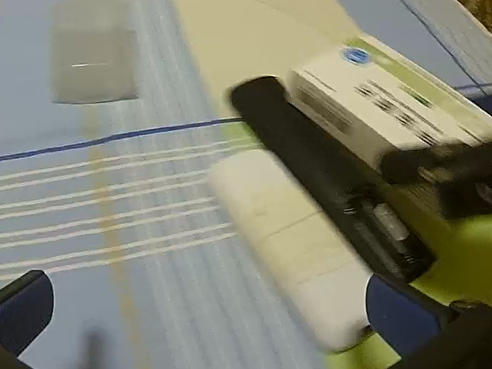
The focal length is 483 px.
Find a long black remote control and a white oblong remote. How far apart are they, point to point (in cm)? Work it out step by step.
Long black remote control: pixel (325, 173), depth ≈ 24.5 cm
White oblong remote: pixel (293, 244), depth ≈ 21.2 cm
Difference across the image ≈ 3.8 cm
Depth difference = 24.5 - 21.2 = 3.3 cm
Total distance = √(difference across the image² + depth difference²) = √(3.8² + 3.3²) = 5.0 cm
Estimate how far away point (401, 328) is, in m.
0.107
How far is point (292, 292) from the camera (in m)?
0.204
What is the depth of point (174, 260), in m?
0.218
